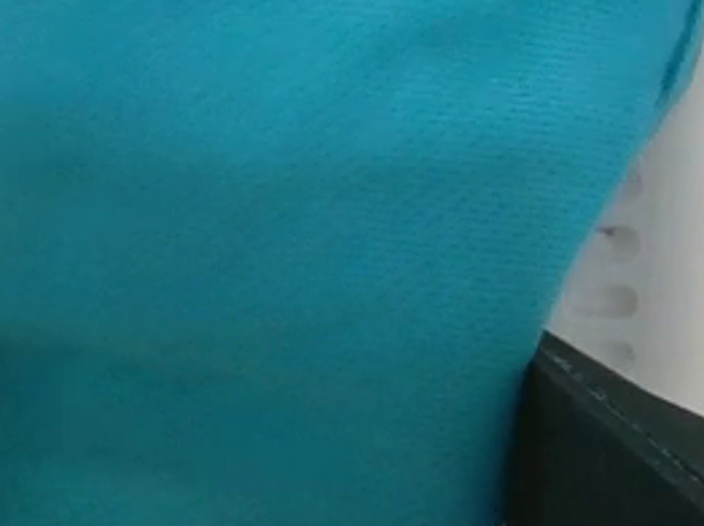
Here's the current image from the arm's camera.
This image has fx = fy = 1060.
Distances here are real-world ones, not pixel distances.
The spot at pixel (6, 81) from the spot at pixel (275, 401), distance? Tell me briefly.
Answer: Approximately 51 mm.
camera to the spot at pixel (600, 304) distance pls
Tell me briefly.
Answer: About 177 mm.
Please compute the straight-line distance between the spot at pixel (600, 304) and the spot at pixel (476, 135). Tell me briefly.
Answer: Approximately 61 mm.
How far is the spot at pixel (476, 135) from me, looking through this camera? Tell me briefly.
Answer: That's 126 mm.
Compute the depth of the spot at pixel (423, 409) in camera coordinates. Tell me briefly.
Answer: 132 mm.
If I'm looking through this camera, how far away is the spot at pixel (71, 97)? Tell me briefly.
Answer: About 122 mm from the camera.
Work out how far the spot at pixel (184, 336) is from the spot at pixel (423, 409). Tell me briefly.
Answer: 31 mm
